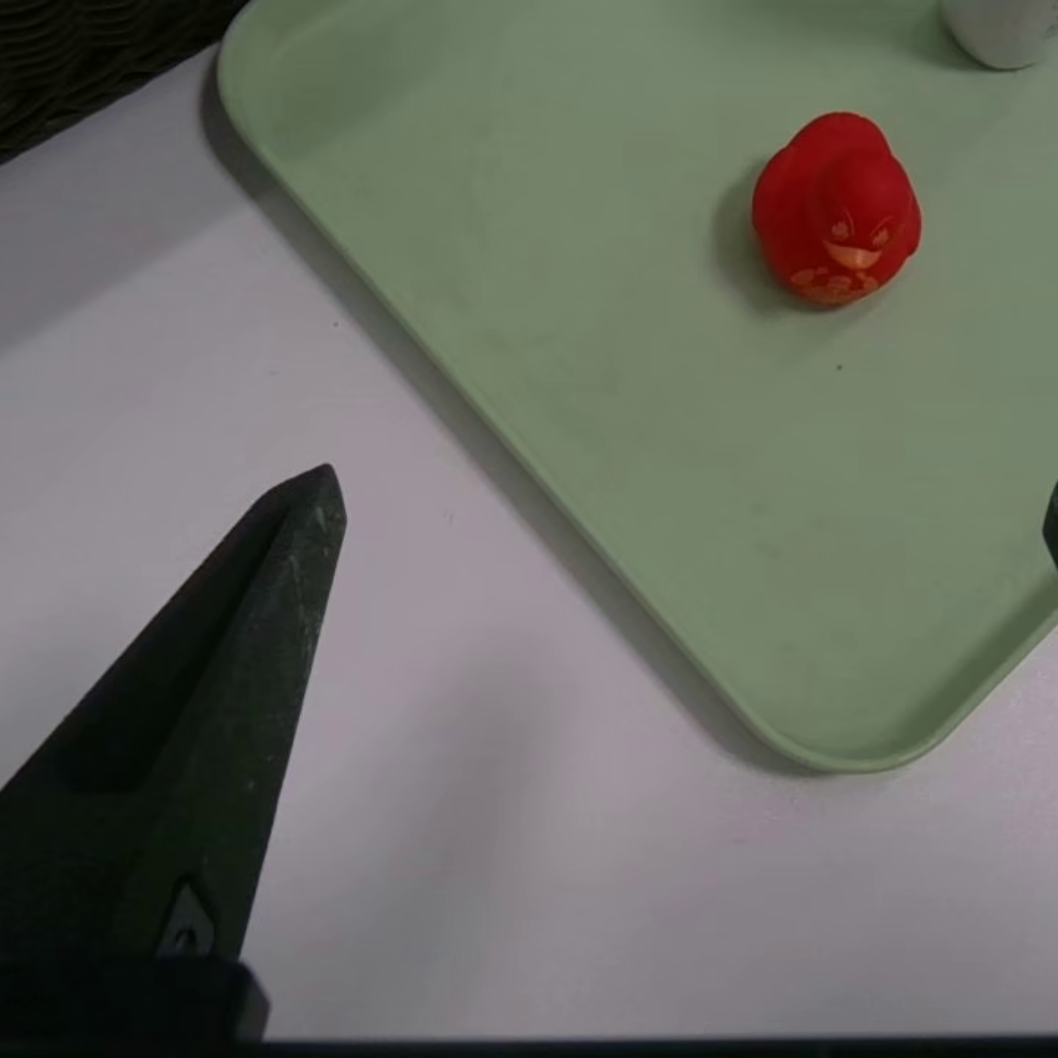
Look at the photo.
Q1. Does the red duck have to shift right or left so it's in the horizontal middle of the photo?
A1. left

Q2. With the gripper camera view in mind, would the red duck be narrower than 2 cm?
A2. No.

